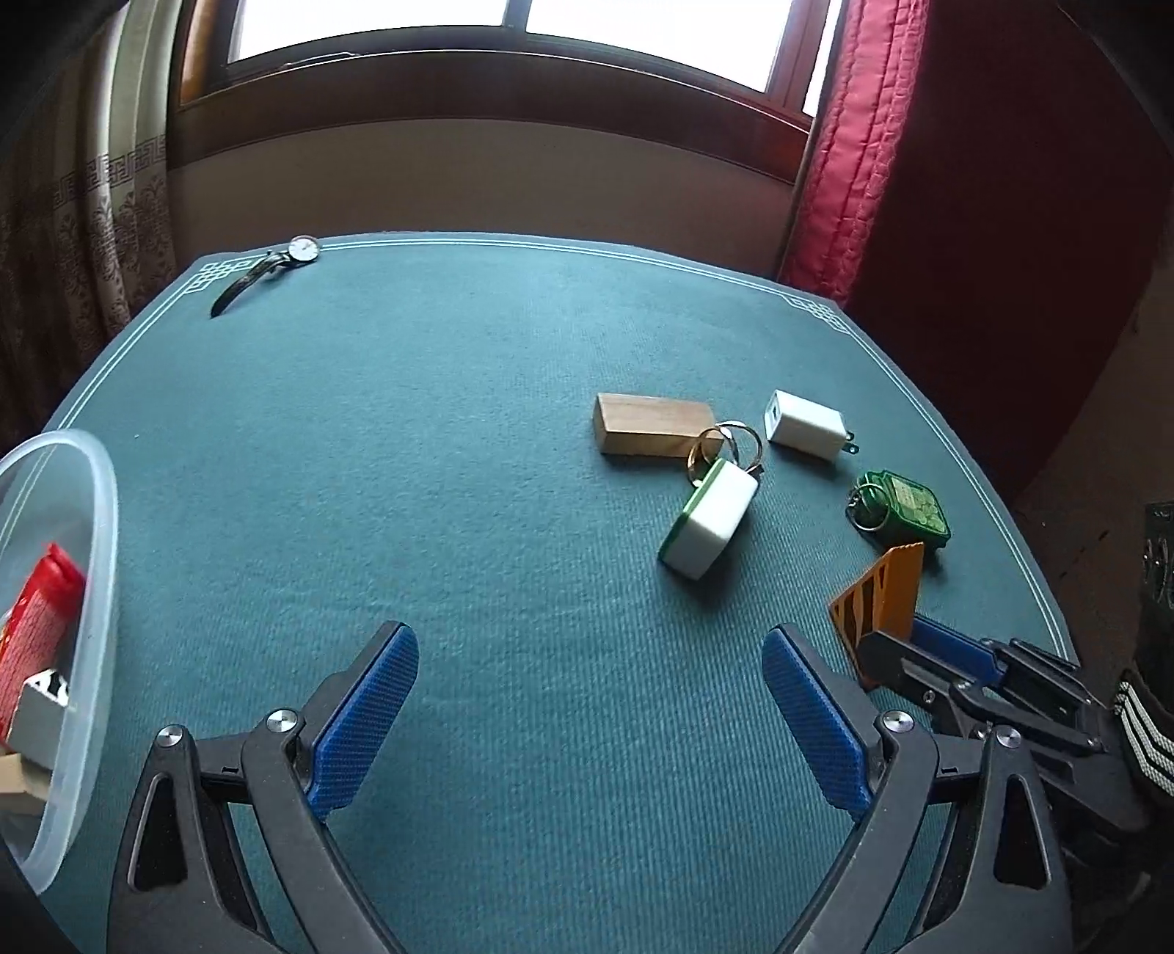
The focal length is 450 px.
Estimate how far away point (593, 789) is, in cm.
11.1
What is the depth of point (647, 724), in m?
0.13
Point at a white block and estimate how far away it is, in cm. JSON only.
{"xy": [698, 534], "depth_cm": 15.2}
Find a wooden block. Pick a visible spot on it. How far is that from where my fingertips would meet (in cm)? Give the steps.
Where the fingertips would meet: at (585, 613), depth ≈ 13.1 cm
Wooden block: at (629, 422), depth ≈ 19.8 cm
Forward = object depth − fingertip depth = 19.8 − 13.1 = 6.7 cm
Right of the fingertips ≈ 2.0 cm
Down from the fingertips ≈ -6.7 cm
Straight-line distance = √(forward² + right² + down²) = √(6.7² + 2.0² + (-6.7)²) = 9.7 cm
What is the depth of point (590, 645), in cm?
14.1
